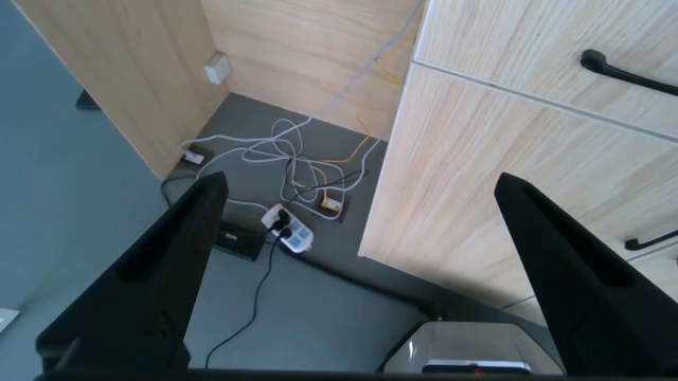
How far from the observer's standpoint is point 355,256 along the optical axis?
3.406 ft

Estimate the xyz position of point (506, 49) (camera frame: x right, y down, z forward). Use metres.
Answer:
(0.171, -0.150, 0.364)

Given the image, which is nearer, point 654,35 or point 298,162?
point 654,35

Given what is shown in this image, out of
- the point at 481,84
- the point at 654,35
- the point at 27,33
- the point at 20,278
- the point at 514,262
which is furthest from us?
the point at 27,33

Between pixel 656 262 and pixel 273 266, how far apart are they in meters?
0.83

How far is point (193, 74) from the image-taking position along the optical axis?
3.527ft

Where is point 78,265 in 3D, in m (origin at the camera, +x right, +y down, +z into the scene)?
(-0.725, 0.197, 0.967)

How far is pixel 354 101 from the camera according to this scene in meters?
1.11

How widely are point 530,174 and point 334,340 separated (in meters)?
0.67

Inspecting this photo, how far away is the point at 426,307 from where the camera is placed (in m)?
0.99

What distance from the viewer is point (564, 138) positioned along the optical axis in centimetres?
43.3

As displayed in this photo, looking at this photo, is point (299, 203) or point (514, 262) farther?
point (299, 203)

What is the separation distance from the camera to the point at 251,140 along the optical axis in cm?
118.8

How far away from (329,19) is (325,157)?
0.42m

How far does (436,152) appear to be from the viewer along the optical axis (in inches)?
20.91

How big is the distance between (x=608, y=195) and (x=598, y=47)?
242mm

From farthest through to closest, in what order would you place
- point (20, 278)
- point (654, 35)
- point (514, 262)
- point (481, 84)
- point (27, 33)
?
point (27, 33), point (20, 278), point (514, 262), point (481, 84), point (654, 35)

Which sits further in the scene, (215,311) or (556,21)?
(215,311)

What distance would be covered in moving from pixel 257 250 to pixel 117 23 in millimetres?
652

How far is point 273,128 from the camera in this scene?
121.3cm

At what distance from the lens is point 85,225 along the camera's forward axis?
101.9 cm

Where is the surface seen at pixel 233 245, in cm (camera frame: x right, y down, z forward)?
(-30.8, 14.6, 100.9)

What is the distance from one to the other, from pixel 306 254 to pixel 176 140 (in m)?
0.55
